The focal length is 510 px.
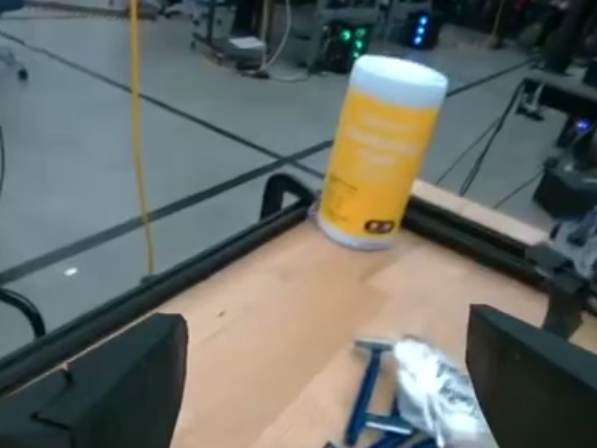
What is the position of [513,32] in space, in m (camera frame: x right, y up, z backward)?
(2.259, 2.025, -5.461)

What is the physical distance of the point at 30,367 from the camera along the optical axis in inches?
14.69

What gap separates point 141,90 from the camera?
3.619 metres

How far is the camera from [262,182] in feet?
8.934

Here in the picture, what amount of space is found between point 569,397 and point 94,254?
6.666 feet

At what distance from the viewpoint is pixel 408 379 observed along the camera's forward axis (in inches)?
16.02

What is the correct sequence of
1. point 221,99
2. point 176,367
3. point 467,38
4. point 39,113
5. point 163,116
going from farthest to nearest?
point 467,38 > point 221,99 > point 163,116 > point 39,113 > point 176,367

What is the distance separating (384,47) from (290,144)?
2.825 metres

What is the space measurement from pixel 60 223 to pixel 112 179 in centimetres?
44.8

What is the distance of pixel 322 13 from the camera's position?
15.051 feet

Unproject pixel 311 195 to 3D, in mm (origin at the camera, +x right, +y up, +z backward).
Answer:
(16, 38, -672)

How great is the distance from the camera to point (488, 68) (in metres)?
5.315

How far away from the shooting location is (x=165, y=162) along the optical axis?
2719mm

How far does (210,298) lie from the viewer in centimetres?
50.0

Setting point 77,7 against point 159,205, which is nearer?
point 159,205

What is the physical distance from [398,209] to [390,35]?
17.578 feet

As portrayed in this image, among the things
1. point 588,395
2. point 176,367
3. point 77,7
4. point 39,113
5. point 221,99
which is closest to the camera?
point 588,395

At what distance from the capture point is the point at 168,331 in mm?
89

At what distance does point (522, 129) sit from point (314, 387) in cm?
421.5

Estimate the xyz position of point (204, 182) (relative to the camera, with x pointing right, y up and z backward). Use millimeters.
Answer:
(-488, 213, -2607)

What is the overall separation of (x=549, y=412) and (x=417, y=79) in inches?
20.20

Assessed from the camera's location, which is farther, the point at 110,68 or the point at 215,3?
the point at 215,3
